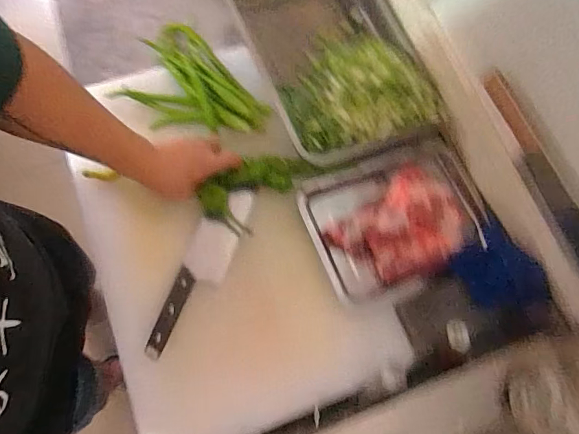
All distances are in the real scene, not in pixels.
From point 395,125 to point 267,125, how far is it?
0.21 metres

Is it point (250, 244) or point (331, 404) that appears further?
point (250, 244)

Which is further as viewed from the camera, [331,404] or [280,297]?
[280,297]

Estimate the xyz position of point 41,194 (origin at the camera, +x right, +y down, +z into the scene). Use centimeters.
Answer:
(-55.5, -5.2, 90.5)

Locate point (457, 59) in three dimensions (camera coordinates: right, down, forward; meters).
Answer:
(0.270, -0.256, 0.667)

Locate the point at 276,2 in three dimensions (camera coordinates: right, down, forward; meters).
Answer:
(-0.024, -0.406, 0.765)

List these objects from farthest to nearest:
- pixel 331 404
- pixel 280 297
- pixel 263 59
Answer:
1. pixel 263 59
2. pixel 280 297
3. pixel 331 404

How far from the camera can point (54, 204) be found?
91.2 centimetres

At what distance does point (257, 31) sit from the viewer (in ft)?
2.52

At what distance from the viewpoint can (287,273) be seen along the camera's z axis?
0.65 meters

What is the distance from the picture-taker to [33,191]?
2.925 ft

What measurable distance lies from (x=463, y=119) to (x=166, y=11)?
570mm

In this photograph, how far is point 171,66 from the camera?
0.70 meters

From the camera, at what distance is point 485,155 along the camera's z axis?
0.68 meters

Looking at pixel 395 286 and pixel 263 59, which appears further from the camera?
pixel 263 59

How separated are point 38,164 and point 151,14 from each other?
0.41 metres

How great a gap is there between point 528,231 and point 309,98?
1.332 feet

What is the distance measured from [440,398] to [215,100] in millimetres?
554

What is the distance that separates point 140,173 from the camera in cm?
51.0

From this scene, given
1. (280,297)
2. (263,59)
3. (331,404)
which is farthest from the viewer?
(263,59)

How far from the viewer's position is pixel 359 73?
70.6cm

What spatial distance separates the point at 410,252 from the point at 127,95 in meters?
0.52

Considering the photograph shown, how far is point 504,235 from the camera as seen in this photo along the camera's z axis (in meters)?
0.67
